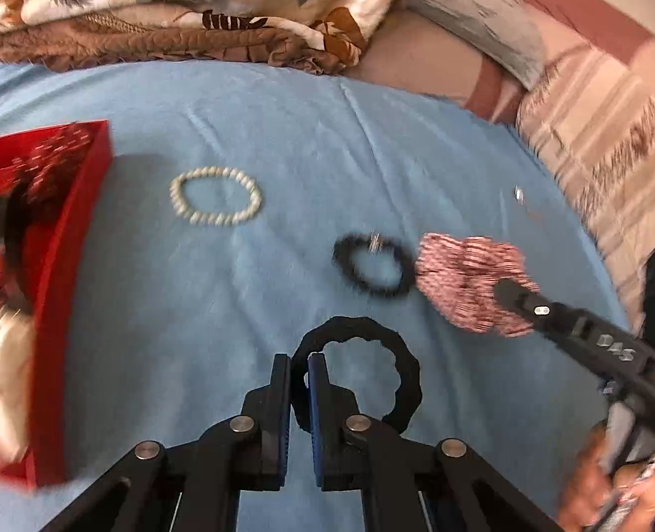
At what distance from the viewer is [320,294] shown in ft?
0.616

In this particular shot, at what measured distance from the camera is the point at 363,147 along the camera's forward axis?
292 mm

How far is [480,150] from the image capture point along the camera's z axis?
407mm

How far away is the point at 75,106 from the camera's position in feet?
0.676

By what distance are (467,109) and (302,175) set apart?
47.6cm

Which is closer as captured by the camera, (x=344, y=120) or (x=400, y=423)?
(x=400, y=423)

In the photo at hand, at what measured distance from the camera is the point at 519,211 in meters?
0.347

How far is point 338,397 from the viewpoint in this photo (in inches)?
3.57

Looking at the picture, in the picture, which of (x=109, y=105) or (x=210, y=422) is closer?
(x=210, y=422)

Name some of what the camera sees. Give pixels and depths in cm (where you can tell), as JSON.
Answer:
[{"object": "shallow rectangular red box", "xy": [73, 228], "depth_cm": 12.8}, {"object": "soft pale blue blanket", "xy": [253, 114], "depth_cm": 26.8}, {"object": "quilted floral bedspread", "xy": [163, 4]}, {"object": "thin fuzzy black hair tie", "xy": [373, 268]}, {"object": "smooth black ring-shaped hair band", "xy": [368, 363]}]

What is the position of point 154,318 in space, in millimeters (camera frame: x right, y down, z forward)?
(-92, 27, 143)

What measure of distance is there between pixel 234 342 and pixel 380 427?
10.0cm

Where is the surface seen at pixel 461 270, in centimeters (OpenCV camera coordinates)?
(8.6, 0.2, 18.4)

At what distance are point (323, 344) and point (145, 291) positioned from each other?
10.4 cm

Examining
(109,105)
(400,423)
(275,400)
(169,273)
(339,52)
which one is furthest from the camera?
(339,52)

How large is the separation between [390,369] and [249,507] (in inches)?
4.37

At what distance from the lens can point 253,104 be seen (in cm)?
27.9

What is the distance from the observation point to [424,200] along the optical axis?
27.7cm
